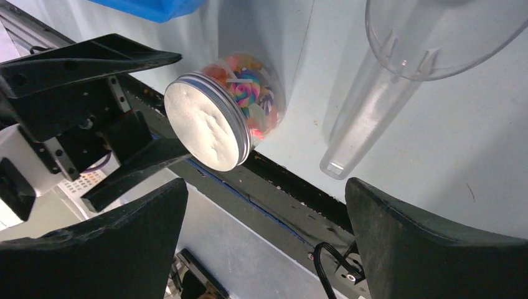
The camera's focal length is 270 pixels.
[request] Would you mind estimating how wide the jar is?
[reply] 10.0 centimeters
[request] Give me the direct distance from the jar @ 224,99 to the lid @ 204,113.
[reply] 2.1 centimeters
